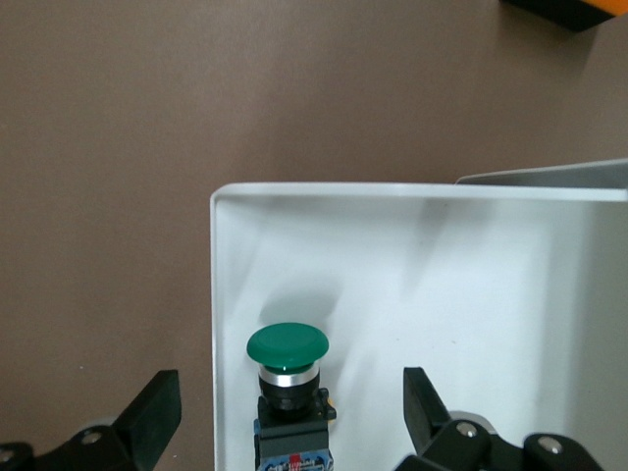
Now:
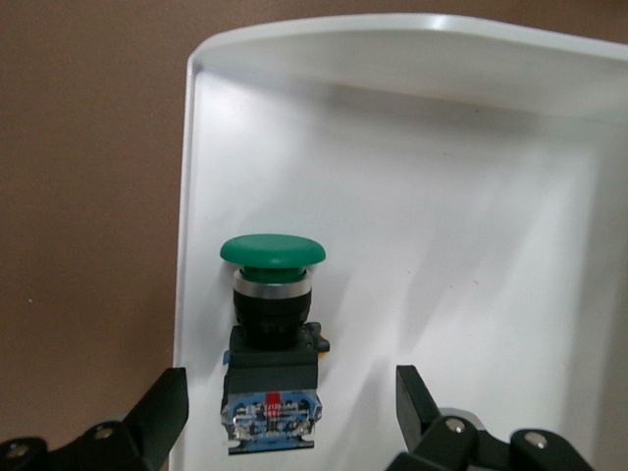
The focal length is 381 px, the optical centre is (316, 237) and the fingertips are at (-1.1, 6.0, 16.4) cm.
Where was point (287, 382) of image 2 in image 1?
[304, 445]
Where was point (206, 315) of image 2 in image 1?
[237, 389]
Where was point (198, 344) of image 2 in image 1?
[232, 413]
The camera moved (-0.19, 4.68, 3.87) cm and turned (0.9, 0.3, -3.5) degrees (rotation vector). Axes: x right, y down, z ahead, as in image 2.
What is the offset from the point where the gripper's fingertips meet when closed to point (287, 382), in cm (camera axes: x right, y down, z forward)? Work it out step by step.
Same point in image 1: (304, 445)
Lens distortion: small
Without the rotation = (304, 445) rotated by (-0.9, -0.3, 3.5) degrees = (289, 452)
Disparity in y = 452 − 382 = 70 px
Pixels from centre = 452 − 237 = 215 px
Depth = (focal length × move down − pixels from centre × move ahead) / disparity = (381 × 4.68 − 215 × 3.87) / 70 = (1783.08 − 832.05) / 70 = 951.03 / 70 = 13.6 cm
Right of the camera = (x − centre x) × depth / focal length = (287 − 316) × 13.6 / 381 = -1.0 cm
Down from the camera = (y − centre y) × depth / focal length = (382 − 237) × 13.6 / 381 = 5.2 cm
From the fingertips = (right, down, depth) − fingertips = (-1.0, 5.2, 13.6) − (-1.1, 6.0, 16.4) = (0.1, -0.8, -2.8) cm
Between the fingers? maybe
